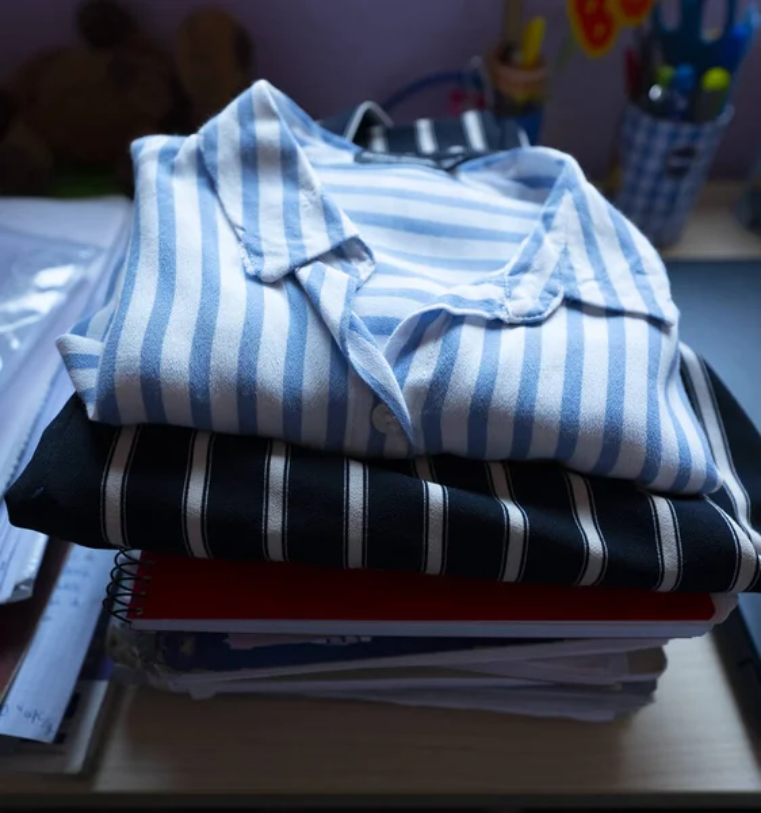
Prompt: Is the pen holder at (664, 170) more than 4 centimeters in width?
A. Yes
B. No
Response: A

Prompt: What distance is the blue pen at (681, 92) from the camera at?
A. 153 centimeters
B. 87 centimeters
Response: B

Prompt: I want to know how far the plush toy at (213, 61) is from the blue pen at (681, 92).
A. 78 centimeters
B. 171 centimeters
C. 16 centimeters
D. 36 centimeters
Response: D

